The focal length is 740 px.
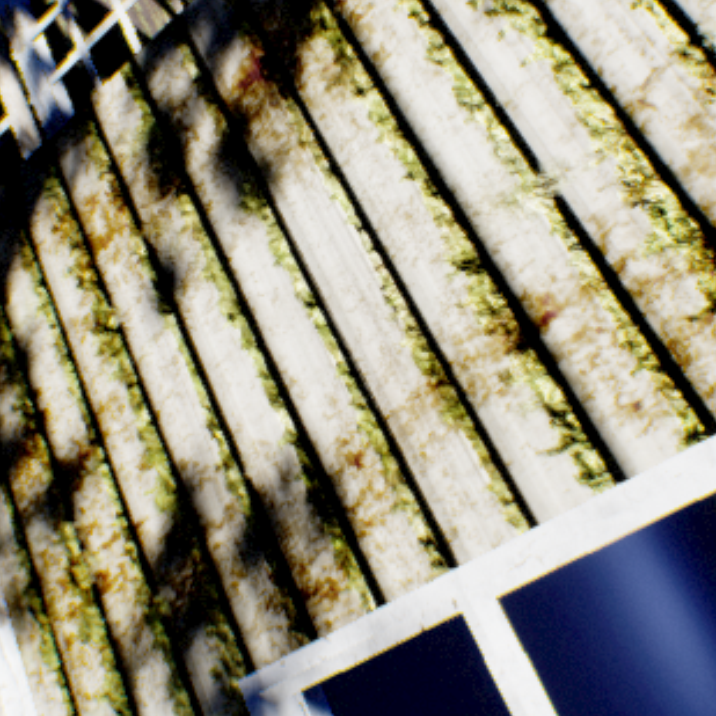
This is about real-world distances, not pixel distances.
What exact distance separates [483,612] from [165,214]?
1.63 metres

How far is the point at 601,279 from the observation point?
1885mm

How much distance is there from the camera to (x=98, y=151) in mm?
2732

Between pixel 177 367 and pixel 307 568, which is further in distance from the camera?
pixel 177 367

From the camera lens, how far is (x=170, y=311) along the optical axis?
2.55 metres

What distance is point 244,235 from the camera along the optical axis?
2.41 m

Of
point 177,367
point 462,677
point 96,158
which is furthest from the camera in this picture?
point 462,677

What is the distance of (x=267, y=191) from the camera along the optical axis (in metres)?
2.37

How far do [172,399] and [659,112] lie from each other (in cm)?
174

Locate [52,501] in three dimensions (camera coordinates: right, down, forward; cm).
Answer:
(-111, 50, 279)

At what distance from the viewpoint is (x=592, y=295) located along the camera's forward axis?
1.90 m

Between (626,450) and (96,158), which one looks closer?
(626,450)

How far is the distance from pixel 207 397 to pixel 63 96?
154cm

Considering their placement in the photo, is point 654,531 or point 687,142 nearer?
point 687,142

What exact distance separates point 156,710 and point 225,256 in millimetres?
1469

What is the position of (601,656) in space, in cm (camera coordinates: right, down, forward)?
(237, 284, 767)

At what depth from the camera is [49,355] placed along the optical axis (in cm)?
282

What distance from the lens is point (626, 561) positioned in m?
10.2

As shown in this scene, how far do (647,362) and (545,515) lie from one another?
466mm

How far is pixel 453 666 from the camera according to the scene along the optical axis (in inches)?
211

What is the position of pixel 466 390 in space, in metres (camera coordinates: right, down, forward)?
(0.30, 0.07, 2.05)

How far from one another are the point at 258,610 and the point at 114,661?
625 mm

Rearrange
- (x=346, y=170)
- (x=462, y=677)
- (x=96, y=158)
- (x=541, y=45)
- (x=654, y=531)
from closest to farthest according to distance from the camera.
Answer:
(x=541, y=45) < (x=346, y=170) < (x=96, y=158) < (x=462, y=677) < (x=654, y=531)
